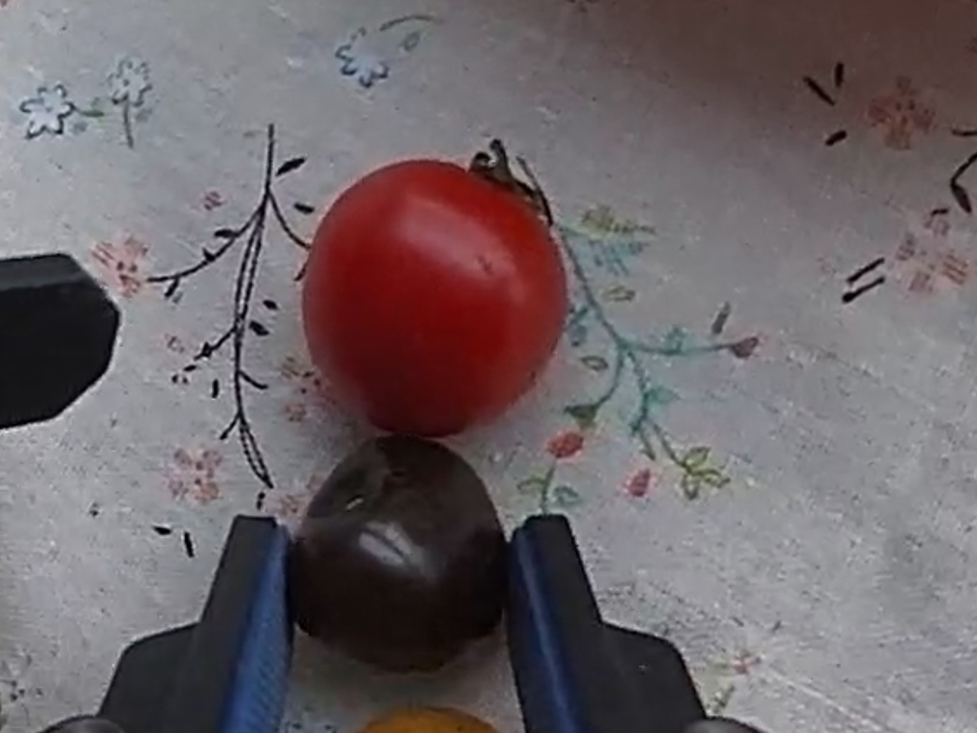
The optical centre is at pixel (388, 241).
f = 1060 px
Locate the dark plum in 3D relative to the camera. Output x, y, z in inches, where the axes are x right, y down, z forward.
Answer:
(0.0, 1.3, 4.4)
